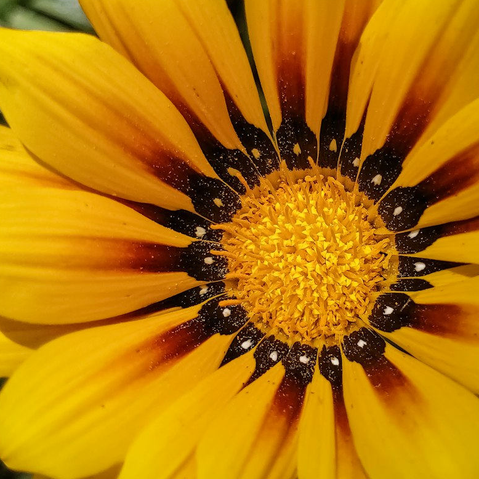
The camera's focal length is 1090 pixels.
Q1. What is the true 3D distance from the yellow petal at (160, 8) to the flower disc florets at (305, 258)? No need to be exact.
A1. 31 millimetres

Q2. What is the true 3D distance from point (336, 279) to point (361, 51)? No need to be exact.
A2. 25 millimetres

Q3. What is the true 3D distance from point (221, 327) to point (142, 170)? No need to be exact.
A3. 20 millimetres

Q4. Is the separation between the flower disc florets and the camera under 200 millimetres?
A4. yes

